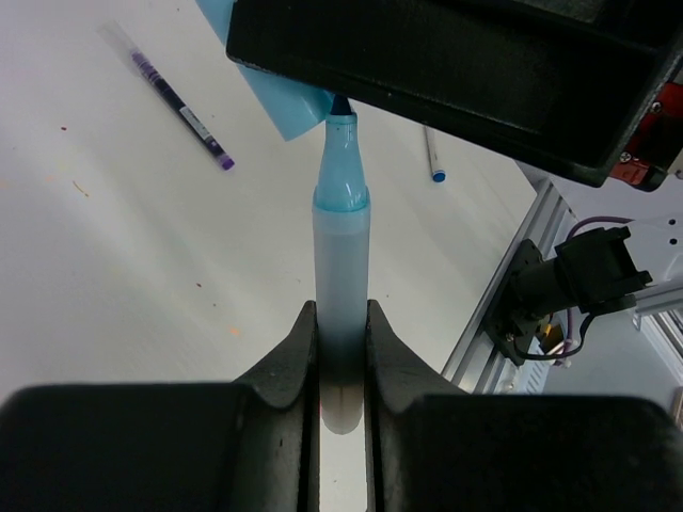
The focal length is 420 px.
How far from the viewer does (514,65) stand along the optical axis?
78 mm

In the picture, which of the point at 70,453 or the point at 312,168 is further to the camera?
the point at 312,168

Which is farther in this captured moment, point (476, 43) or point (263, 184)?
point (263, 184)

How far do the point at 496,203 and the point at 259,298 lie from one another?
41.4cm

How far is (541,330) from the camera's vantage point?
1.780 feet

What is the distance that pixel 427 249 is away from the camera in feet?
1.527

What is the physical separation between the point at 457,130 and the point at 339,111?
27 millimetres

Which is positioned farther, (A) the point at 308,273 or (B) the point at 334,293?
(A) the point at 308,273

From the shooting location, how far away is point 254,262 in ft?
1.077

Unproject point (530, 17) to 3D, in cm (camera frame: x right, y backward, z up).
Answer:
(3.3, -7.5, 4.4)

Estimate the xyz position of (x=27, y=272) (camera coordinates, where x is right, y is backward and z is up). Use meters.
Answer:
(-0.184, -0.237, -0.008)

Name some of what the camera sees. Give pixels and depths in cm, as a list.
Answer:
- white-barrelled pen (342,256): 10.2 cm

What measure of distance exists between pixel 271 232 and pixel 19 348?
0.184 metres

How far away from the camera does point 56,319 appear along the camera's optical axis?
23.7cm

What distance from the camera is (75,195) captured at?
26.7 cm

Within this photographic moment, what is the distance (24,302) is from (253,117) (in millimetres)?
235

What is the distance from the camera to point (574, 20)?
74 mm

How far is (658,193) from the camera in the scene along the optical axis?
26.43 inches
